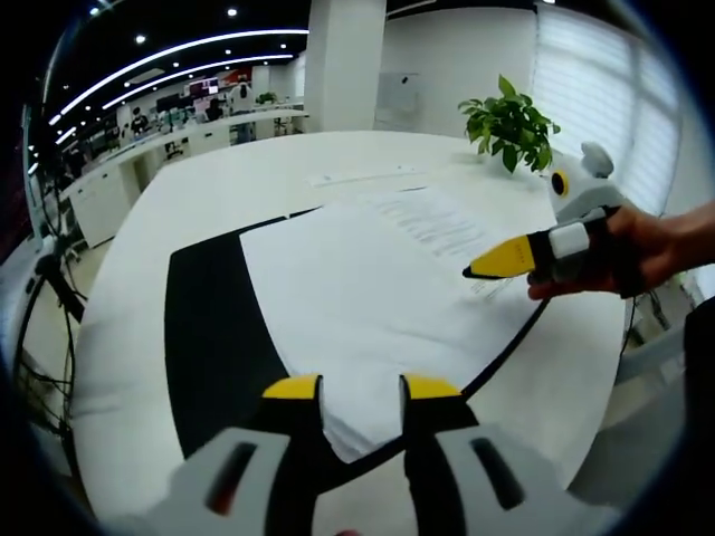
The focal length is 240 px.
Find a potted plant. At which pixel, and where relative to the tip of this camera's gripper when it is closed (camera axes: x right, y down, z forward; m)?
(513, 117), offset (0.537, -0.589, 0.456)

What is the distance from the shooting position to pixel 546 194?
0.634 metres

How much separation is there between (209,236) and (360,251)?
0.726ft

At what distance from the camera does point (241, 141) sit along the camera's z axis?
11.621 feet

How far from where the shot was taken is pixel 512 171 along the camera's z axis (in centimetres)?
63.3

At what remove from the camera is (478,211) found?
1.338 ft

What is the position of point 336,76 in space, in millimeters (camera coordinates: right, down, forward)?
(-266, -2160, 1997)

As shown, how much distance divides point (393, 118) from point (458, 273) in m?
3.498

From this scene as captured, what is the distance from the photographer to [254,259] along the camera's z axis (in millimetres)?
256

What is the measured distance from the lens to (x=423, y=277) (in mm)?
245

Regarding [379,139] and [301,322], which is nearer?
[301,322]

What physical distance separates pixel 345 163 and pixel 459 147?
0.752 m

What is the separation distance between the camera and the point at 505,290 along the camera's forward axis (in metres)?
0.234

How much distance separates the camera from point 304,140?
774 millimetres

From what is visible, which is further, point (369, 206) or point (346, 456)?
point (369, 206)

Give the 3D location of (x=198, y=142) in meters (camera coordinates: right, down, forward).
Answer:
(-1.436, -1.113, 1.495)

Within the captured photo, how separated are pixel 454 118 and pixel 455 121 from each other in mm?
35

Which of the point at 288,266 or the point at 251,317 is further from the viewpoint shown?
the point at 288,266
